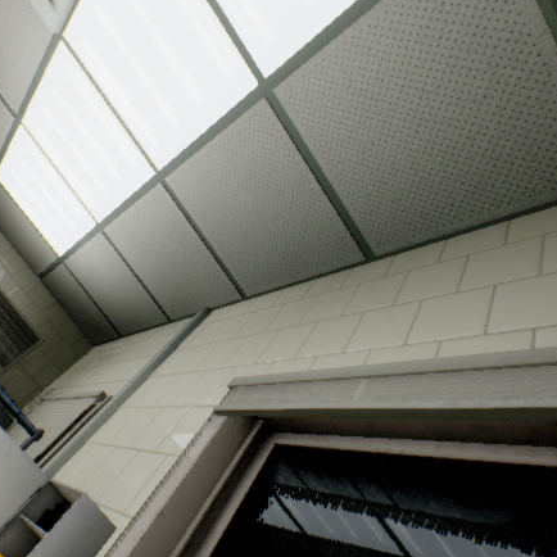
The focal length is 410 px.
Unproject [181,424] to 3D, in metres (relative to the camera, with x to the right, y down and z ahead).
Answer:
(-0.43, 0.63, 1.82)

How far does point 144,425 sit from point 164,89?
1.74 metres

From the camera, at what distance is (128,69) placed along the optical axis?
215cm

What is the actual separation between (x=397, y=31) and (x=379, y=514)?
156 cm

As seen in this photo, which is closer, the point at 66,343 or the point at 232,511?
the point at 232,511

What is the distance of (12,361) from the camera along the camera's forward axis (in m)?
4.08

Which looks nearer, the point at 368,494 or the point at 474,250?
the point at 368,494

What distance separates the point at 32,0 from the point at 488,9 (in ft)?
7.58

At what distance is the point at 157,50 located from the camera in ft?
6.53

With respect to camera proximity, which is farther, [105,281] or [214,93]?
[105,281]

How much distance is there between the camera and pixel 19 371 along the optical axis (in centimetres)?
413

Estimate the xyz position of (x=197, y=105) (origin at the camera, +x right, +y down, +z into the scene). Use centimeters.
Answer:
(-43, -91, 207)

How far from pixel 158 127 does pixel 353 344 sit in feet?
5.41

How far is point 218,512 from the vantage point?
146 cm

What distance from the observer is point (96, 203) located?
3.03 m

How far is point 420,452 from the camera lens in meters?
1.22

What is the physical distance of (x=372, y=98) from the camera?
165cm

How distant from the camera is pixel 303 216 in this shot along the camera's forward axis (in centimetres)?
216

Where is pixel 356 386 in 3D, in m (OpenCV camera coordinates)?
(0.22, 0.31, 1.24)

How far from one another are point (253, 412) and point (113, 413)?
1353mm

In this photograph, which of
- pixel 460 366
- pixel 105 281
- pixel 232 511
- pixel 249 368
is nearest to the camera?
pixel 460 366

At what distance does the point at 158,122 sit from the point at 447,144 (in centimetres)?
154

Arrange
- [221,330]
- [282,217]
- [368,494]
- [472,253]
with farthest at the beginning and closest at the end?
[221,330], [282,217], [472,253], [368,494]
